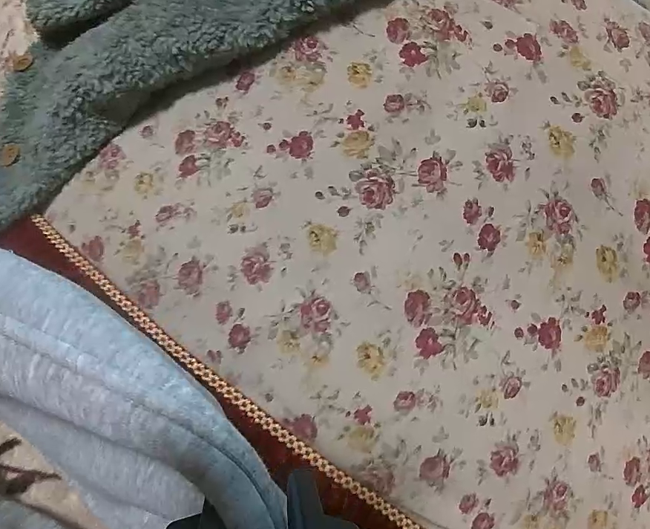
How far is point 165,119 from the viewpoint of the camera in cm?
41.7

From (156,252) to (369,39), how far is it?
0.876 feet

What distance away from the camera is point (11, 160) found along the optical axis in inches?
15.97

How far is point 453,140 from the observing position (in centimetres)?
35.2

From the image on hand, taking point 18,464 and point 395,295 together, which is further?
point 395,295

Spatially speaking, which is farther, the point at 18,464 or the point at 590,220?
the point at 590,220

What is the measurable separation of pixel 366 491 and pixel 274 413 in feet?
0.33

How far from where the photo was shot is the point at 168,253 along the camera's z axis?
0.39m

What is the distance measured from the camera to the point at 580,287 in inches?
13.28

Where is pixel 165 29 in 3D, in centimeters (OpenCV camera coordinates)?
(-13.4, -22.6, 36.7)

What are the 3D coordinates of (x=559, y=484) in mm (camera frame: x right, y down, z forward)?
(207, 170, 318)

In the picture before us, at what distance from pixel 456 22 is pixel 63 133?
374 millimetres

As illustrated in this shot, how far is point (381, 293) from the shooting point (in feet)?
1.18

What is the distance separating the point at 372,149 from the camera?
36.4 cm

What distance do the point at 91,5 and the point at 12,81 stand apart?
158 millimetres

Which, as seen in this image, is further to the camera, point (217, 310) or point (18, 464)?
point (217, 310)

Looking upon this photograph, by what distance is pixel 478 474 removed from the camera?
0.33 metres

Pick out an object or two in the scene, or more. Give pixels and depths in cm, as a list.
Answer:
- red blanket (309,453): 35.1 cm
